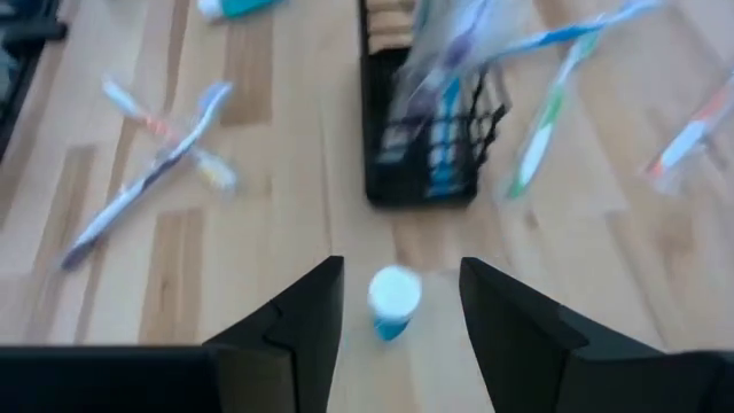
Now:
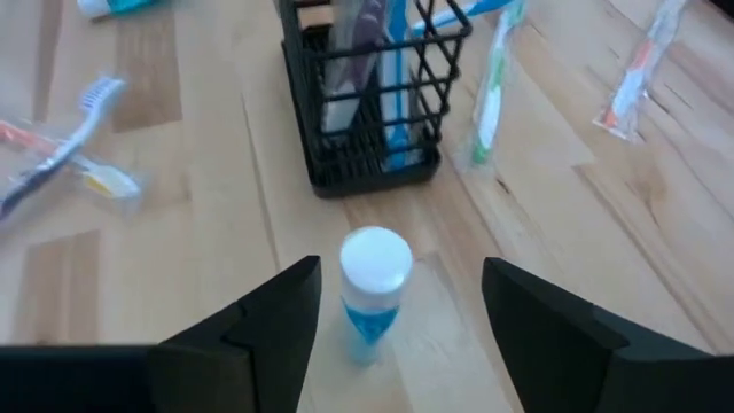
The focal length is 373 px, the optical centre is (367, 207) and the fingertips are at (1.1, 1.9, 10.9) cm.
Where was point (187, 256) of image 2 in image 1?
[265, 240]
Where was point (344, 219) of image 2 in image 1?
[389, 230]
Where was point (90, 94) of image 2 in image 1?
[206, 96]
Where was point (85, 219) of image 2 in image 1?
[195, 197]
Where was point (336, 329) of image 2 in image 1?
[365, 326]
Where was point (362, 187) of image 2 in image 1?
[408, 205]
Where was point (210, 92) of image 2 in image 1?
[296, 99]
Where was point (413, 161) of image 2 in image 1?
[453, 190]
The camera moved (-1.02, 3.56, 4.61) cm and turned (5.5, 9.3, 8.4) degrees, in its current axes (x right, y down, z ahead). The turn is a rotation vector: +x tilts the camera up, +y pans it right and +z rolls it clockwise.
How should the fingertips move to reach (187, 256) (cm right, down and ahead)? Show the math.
Match in image 1: (265, 240)
Lens distortion: small
Corrected for the turn = (265, 240) rotated by (-5.5, -9.3, -8.4) degrees = (204, 300)
Parallax in y = 300 - 256 = 44 px
Pixels from centre = 300 - 207 = 93 px
Depth = (focal length × move down - pixels from centre × move ahead) / parallax = (373 × 3.56 - 93 × 4.61) / 44 = (1327.88 - 428.73) / 44 = 899.15 / 44 = 20.4 cm
Right of the camera = (x - centre x) × depth / focal length = (187 - 367) × 20.4 / 373 = -9.8 cm
Down from the camera = (y - centre y) × depth / focal length = (256 - 207) × 20.4 / 373 = 2.7 cm
Offset = (right, down, depth) - fingertips = (-9.8, 2.7, 20.4) - (1.1, 1.9, 10.9) = (-10.9, 0.8, 9.5) cm
Would closing now pinch that exact spot? no
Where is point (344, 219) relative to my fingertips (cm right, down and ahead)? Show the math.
Match in image 1: (389, 230)
Lens distortion: small
Corrected for the turn = (389, 230) rotated by (-5.5, -9.3, -8.4) degrees = (334, 267)
Parallax in y = 267 - 219 = 48 px
Pixels from centre = 267 - 207 = 60 px
Depth = (focal length × move down - pixels from centre × move ahead) / parallax = (373 × 3.56 - 60 × 4.61) / 48 = (1327.88 - 276.6) / 48 = 1051.28 / 48 = 21.9 cm
Right of the camera = (x - centre x) × depth / focal length = (344 - 367) × 21.9 / 373 = -1.4 cm
Down from the camera = (y - centre y) × depth / focal length = (219 - 207) × 21.9 / 373 = 0.7 cm
Offset = (right, down, depth) - fingertips = (-1.4, 0.7, 21.9) - (1.1, 1.9, 10.9) = (-2.5, -1.2, 11.0) cm
Would closing now pinch that exact spot? no
